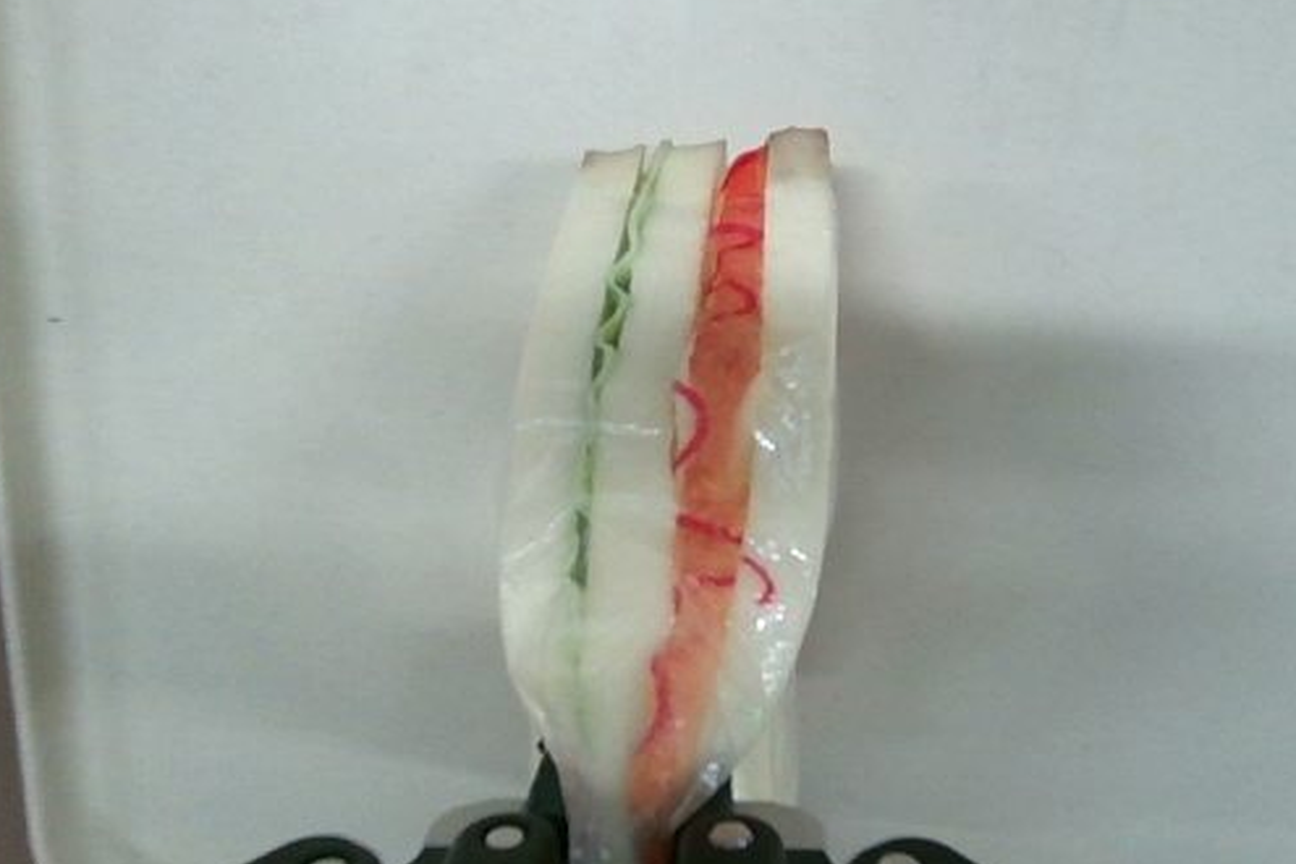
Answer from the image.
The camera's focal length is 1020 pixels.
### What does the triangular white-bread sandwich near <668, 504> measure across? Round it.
About 4 cm across.

